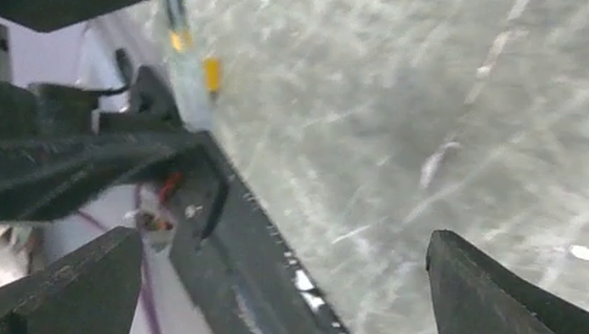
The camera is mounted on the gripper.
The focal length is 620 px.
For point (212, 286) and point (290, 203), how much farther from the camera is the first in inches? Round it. ~3 inches
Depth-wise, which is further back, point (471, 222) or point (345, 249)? Point (345, 249)
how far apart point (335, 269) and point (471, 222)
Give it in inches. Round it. ~4 inches
